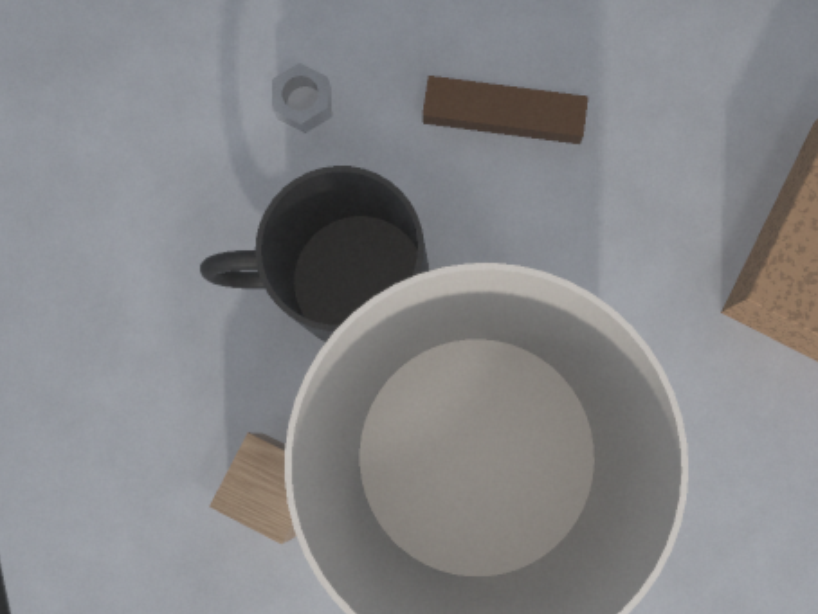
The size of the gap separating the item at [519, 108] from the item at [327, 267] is 60 mm.
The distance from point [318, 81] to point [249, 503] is 240 mm.
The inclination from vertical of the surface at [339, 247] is 90°.
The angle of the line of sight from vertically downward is 9°.
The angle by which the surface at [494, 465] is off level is 0°.
